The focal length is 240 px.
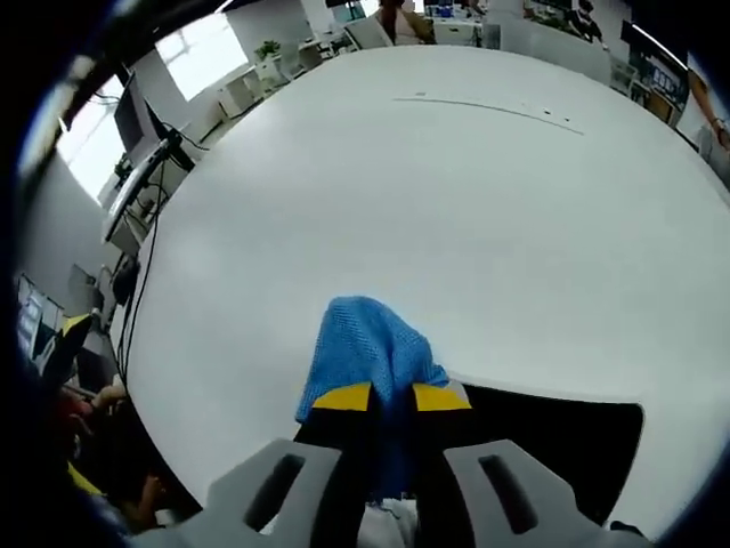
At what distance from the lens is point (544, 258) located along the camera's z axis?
0.496 ft

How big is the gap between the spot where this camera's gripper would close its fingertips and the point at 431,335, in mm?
35

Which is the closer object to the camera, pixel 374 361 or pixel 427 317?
pixel 374 361

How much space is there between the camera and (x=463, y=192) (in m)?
0.19

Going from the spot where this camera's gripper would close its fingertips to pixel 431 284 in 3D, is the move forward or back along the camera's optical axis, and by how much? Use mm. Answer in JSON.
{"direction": "forward", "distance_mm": 34}

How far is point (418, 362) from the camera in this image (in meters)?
0.11

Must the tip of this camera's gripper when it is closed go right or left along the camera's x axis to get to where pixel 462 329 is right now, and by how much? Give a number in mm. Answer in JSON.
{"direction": "right", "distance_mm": 42}

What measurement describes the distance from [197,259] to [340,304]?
0.726ft

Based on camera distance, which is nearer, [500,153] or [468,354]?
[468,354]

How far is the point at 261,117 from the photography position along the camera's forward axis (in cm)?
41.6

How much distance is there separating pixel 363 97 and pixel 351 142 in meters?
0.16

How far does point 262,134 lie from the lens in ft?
1.13

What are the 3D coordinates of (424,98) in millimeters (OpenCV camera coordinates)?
(74, -280, 295)

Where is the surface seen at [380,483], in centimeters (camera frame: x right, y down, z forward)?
(0.1, 9.2, 7.8)

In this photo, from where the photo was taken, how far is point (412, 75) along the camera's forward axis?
14.33 inches

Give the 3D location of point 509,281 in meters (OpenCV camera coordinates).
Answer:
(0.092, 0.003, 0.150)

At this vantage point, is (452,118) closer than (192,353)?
No

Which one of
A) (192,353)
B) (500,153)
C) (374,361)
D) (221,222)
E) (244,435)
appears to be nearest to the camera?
(374,361)

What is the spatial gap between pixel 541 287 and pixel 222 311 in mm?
264

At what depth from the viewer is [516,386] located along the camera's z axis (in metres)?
0.12

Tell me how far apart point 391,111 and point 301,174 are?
166 millimetres

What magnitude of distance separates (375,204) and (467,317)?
12.1cm

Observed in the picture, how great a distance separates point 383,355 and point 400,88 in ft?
1.43

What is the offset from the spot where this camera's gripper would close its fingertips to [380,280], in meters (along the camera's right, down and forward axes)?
(-0.009, -0.054, 0.042)

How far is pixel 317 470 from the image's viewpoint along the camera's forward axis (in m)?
0.05

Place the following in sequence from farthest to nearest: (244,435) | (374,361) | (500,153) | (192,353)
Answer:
1. (500,153)
2. (192,353)
3. (244,435)
4. (374,361)

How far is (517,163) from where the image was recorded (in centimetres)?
20.0
